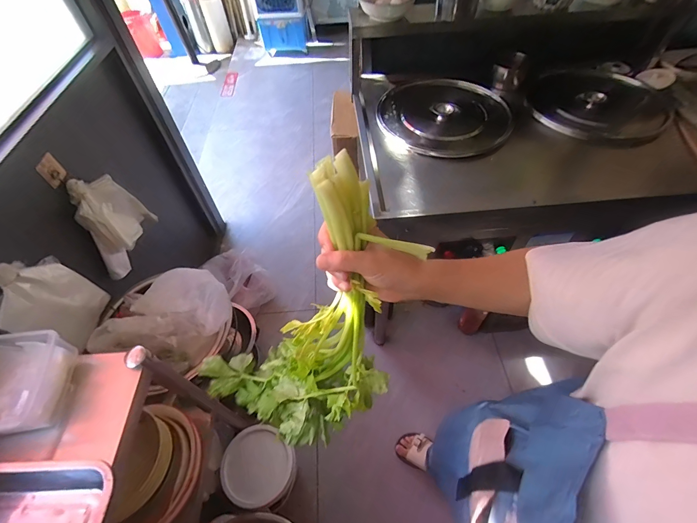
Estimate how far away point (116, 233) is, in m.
0.944
